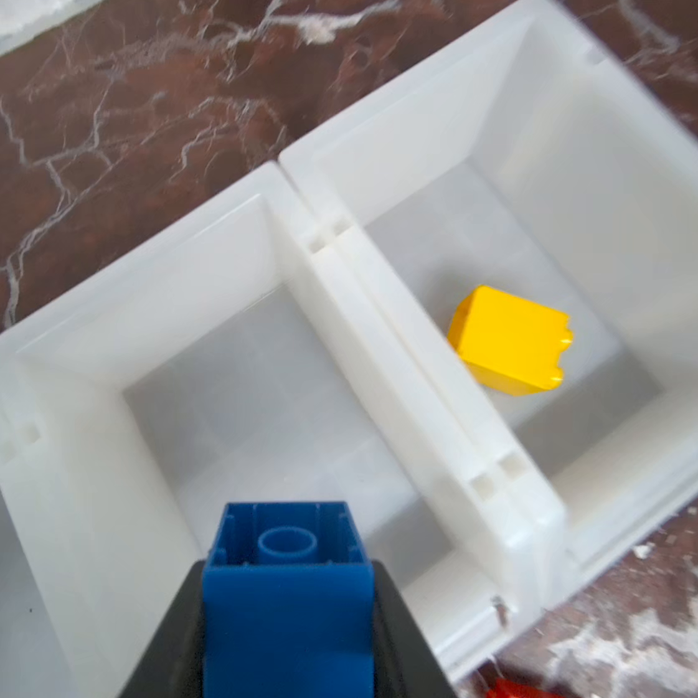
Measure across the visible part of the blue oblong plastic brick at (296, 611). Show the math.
True span ≈ 3.1 cm
Edges: (204, 611), (372, 611)
Span in the image = 372 - 204 = 168 px
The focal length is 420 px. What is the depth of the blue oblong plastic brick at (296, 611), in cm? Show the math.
Depth = focal length · true span / span in the image = 420 · 3.1 / 168 = 7.8 cm
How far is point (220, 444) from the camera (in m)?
0.206
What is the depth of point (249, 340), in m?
0.216
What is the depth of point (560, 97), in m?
0.165
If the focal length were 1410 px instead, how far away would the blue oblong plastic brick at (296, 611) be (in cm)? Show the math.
Depth = focal length · true span / span in the image = 1410 · 3.1 / 168 = 26.0 cm
